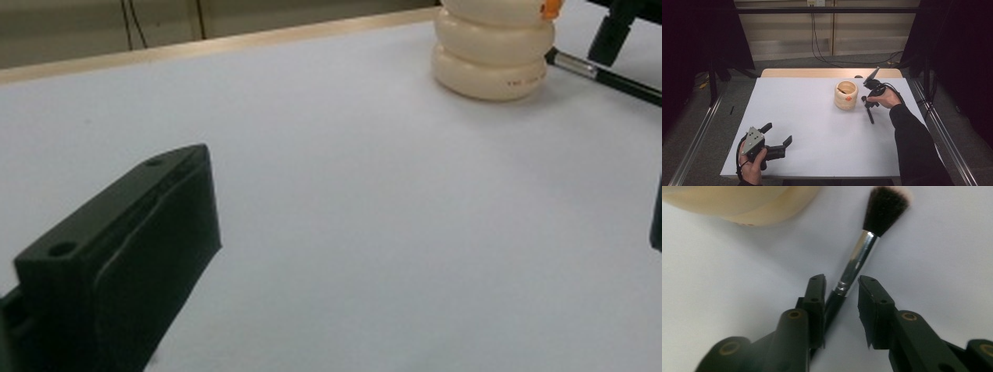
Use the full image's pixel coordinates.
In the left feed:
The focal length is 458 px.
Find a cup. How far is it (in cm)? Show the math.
Position in the image: (497, 30)
Endpoints: (439, 17), (551, 43)
Size in pixels = √((551 - 439)² + (43 - 17)²) = 115 px
True size ≈ 9.4 cm
Depth = focal length × true size / size in pixels = 458 × 9.4 / 115 = 37.4 cm
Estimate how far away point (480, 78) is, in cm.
37.4
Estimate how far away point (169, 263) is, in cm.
7.4
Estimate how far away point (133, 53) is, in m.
0.484
